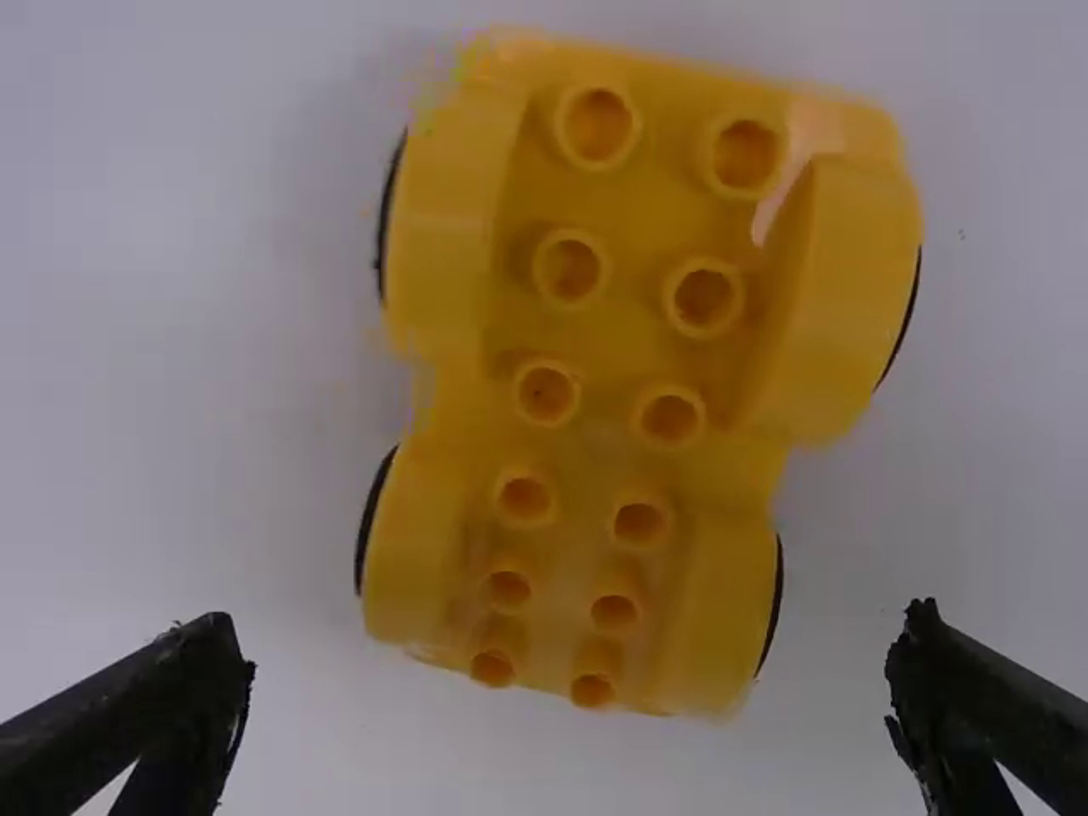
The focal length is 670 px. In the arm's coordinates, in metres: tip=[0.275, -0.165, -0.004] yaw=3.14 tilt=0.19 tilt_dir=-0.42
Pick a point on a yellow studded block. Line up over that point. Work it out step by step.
Yellow studded block: at (648, 259)
Going straight down, the gripper lands at: (568, 628)
Error right in the image: about 0.010 m
Error up in the image: about 0.055 m
Image right, in the arm's axes = (cos(yaw), sin(yaw)) = (cos(3.14), sin(3.14)) = (-1.000, 0.002)
Image up, in the arm's axes = (-sin(yaw), cos(yaw)) = (-0.002, -1.000)
Move = error right * image right + error up * image up = 0.010 * (-1.000, 0.002) + 0.055 * (-0.002, -1.000) = (-0.010, -0.055) m
Target = tip + move = (0.275, -0.165) + (-0.010, -0.055) = (0.265, -0.220) m
Length of the move = sqrt((-0.010)^2 + (-0.055)^2) = 0.056 m
Lined up to begin with (within 0.02 m)? 0.056 >= 0.02, so no
